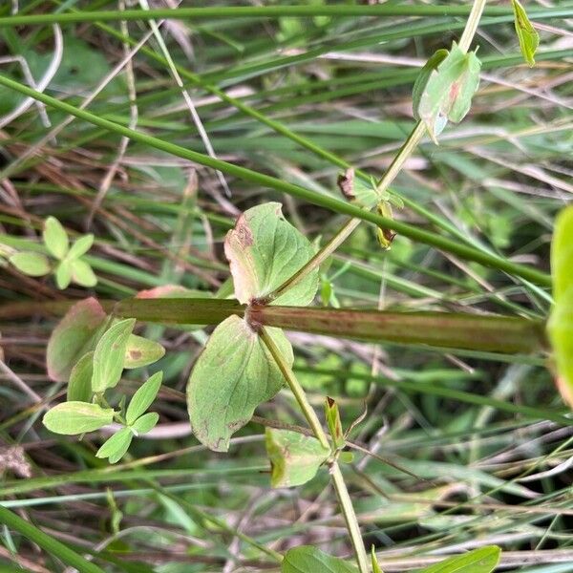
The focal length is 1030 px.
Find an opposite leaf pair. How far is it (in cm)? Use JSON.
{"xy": [237, 338], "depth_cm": 19.2}
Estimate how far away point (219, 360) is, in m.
0.192
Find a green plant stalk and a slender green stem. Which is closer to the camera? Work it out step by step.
Green plant stalk: at (411, 328), depth ≈ 16.0 cm
Slender green stem: at (325, 443), depth ≈ 18.1 cm
Comparison: 16.0 < 18.1
Answer: green plant stalk
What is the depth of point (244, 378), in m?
0.197
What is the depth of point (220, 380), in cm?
19.5
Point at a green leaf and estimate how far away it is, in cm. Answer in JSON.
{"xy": [232, 380], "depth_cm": 19.6}
